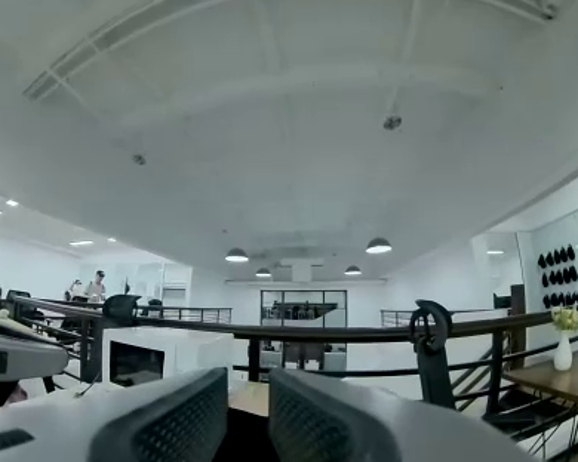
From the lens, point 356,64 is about 2.3 metres away.
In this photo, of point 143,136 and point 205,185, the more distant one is point 205,185.
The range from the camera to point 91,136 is 2.1 metres.
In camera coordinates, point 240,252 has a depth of 4.6 metres.
